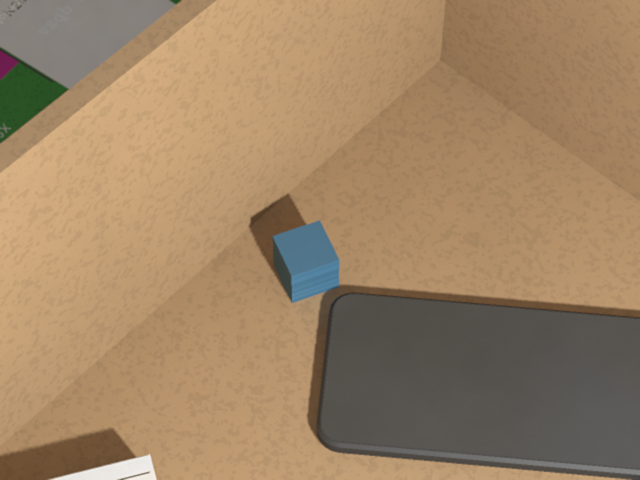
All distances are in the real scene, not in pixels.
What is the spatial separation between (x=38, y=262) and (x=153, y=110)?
7.3cm

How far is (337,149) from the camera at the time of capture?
880 millimetres

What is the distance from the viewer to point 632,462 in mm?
784

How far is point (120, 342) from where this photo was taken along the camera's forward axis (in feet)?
2.701

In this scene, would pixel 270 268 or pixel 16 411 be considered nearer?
pixel 16 411

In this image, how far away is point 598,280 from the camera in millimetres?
842

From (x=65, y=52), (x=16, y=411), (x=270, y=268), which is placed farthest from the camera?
(x=65, y=52)

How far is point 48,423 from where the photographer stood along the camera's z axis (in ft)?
2.629

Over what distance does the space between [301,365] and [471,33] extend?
17.8cm

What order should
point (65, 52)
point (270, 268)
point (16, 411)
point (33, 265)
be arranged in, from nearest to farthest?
point (33, 265) → point (16, 411) → point (270, 268) → point (65, 52)

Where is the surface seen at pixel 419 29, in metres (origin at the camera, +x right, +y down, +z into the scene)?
(0.046, -0.097, 0.870)

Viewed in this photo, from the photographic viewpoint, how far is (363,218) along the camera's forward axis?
0.859 metres

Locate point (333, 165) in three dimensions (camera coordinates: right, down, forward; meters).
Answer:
(0.006, -0.034, 0.875)

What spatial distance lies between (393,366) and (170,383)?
3.77 inches

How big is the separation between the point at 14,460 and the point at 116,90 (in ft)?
0.603

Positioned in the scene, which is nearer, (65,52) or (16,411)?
(16,411)

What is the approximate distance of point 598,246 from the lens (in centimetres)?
85.2

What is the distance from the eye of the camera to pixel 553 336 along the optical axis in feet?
2.679

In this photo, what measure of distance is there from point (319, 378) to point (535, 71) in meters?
0.173

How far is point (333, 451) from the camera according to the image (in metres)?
0.793

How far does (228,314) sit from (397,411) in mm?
90

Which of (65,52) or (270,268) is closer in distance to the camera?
(270,268)

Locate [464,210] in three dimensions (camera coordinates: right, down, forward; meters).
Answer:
(0.066, -0.013, 0.862)
